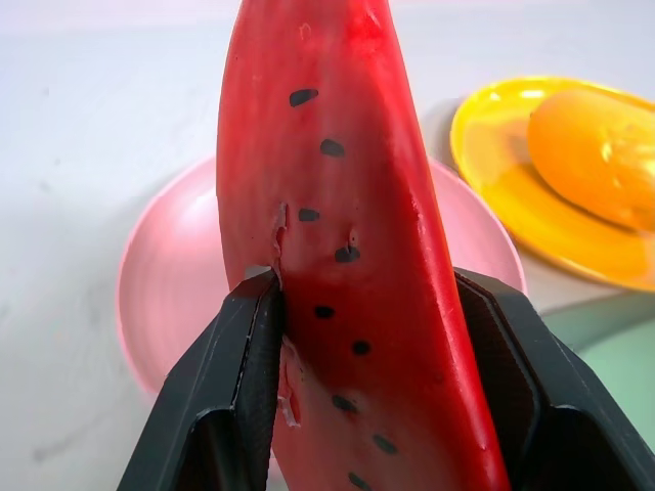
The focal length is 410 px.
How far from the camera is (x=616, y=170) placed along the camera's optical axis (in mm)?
220

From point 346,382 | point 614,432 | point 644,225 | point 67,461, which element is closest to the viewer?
point 614,432

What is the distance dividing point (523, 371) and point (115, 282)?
0.206m

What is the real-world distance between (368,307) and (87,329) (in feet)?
0.587

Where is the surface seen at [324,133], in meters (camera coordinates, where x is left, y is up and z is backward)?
(0.000, 0.021, -0.073)

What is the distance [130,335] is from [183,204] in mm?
84

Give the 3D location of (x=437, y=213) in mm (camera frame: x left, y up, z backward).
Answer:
(-18, 5, -64)

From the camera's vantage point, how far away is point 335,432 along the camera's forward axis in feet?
0.285

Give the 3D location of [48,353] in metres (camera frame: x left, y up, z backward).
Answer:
(0.131, -0.050, -0.187)

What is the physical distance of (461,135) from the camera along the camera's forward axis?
0.936ft

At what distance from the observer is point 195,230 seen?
0.225 metres

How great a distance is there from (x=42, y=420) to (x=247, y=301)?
0.153m

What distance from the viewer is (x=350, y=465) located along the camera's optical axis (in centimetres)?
8.5

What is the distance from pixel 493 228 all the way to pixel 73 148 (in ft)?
0.919

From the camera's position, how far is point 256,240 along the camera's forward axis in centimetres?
10.5

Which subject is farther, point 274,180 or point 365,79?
point 274,180

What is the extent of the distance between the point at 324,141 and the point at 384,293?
0.029 metres

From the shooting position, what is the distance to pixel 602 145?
22.4cm

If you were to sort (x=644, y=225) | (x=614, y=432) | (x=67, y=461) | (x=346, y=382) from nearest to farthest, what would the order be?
1. (x=614, y=432)
2. (x=346, y=382)
3. (x=67, y=461)
4. (x=644, y=225)

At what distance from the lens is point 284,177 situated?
0.086 meters

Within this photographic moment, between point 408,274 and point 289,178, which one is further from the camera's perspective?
point 289,178

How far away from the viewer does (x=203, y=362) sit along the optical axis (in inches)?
2.62
